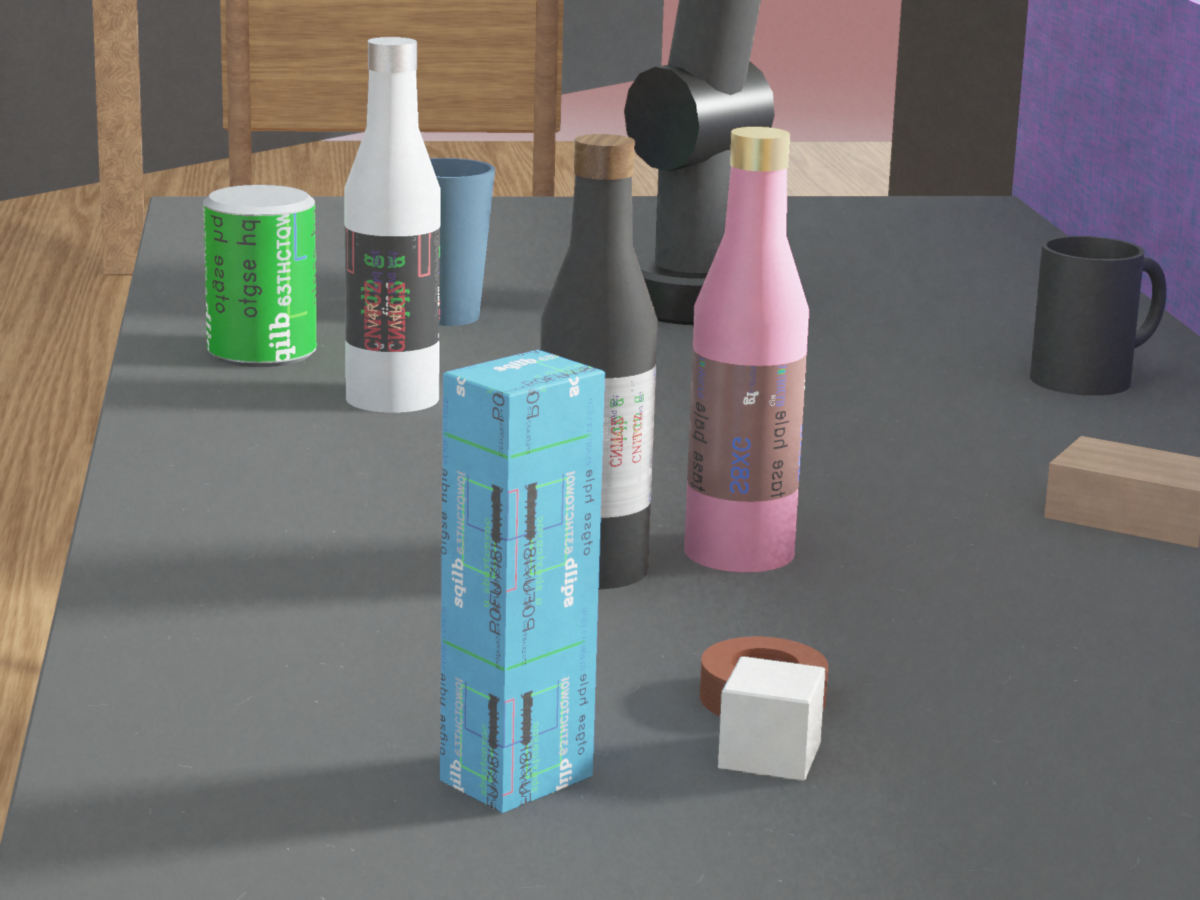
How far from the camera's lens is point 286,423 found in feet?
4.844

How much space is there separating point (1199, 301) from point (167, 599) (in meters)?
0.863

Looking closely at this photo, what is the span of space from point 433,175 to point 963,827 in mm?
644

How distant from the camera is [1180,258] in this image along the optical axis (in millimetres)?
1764

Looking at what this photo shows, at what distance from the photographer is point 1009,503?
137.5 centimetres

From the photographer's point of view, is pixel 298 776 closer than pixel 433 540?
Yes

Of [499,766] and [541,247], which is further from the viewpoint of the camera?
[541,247]

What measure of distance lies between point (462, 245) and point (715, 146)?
7.62 inches

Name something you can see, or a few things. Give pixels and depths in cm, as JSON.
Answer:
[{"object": "cube", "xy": [771, 718], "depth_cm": 102.2}, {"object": "bottle", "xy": [748, 374], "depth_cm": 122.5}]

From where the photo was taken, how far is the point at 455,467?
3.170 ft

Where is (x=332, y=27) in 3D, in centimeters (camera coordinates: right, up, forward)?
(-32.9, 51.9, 290.3)

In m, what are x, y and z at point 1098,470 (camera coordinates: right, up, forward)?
(0.281, -0.012, 1.333)

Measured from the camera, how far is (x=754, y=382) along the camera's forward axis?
122.6cm

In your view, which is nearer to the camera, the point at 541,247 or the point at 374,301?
the point at 374,301

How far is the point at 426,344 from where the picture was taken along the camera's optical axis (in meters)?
1.500

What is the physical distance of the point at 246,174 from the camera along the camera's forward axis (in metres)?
2.941

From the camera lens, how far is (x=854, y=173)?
18.887 feet

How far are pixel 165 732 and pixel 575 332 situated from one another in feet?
0.957
